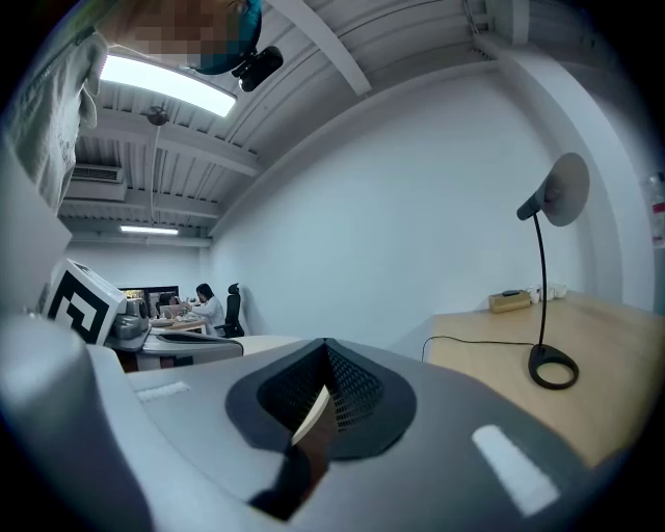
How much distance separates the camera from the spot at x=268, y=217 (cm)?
The spot at x=268, y=217 sits about 192.1 centimeters away.
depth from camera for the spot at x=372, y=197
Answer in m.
I'd estimate 1.144 meters.
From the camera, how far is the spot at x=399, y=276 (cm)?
Somewhere near 103.8 centimeters.
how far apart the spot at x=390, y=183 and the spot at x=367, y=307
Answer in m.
~0.963 meters
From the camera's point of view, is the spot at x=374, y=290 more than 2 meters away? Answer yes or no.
no
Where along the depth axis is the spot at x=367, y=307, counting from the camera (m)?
I'd estimate 1.175 meters.
